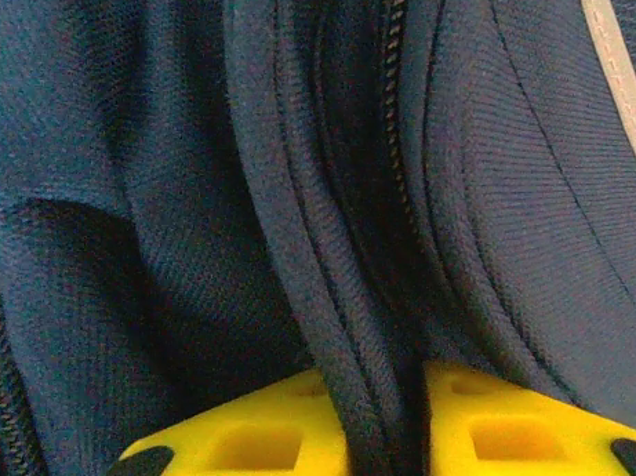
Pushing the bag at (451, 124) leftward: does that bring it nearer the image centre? yes
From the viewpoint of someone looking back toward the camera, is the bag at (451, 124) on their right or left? left
